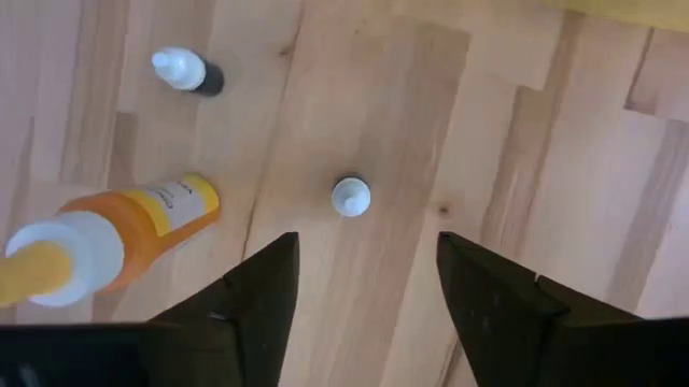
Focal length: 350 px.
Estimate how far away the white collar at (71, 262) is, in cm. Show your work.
Physical size ≈ 2.4 cm
Opposite edges: (48, 218), (88, 294)
Size in the image = √((88 - 48)² + (294 - 218)²) = 86 px
Distance = focal length · physical size / size in the image = 350 · 2.4 / 86 = 9.8 cm
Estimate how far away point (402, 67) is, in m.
0.18
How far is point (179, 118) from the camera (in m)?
0.19
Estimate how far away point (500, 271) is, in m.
0.08
